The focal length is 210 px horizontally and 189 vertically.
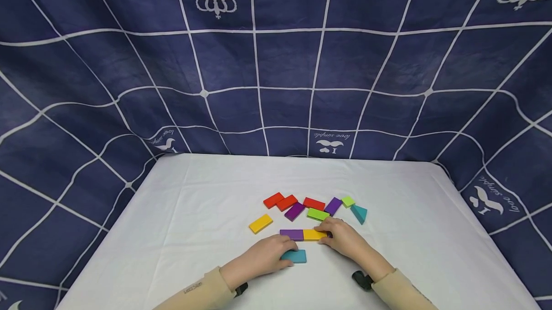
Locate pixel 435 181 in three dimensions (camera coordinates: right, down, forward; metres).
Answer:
(0.510, 0.094, 0.675)

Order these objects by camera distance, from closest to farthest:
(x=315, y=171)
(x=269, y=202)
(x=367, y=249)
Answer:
1. (x=367, y=249)
2. (x=269, y=202)
3. (x=315, y=171)

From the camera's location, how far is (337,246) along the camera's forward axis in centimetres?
46.4

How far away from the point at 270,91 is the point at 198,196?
1.355 feet

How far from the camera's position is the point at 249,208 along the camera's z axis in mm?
607

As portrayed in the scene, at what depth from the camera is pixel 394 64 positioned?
473 millimetres

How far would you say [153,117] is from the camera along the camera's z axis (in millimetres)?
647

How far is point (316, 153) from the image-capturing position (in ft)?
2.56

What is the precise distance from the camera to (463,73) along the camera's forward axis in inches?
20.14

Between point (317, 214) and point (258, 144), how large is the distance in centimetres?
32.9

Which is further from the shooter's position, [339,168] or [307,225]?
[339,168]

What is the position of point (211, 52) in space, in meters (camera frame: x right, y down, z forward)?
(-0.161, -0.282, 0.521)

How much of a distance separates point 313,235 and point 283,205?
12.0 centimetres

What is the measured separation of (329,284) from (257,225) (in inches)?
8.69

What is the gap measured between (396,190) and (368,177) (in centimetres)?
9.0

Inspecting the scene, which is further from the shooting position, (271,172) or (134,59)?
(271,172)

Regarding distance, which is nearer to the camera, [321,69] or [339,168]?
[321,69]

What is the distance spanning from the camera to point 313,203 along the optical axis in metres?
0.61

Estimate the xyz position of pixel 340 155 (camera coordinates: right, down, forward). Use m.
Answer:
(0.232, 0.001, 0.758)

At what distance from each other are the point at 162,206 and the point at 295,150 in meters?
0.48

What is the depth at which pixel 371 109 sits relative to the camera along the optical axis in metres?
0.59

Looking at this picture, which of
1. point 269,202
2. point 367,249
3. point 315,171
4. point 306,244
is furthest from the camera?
point 315,171

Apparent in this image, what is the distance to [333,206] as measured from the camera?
0.60 metres
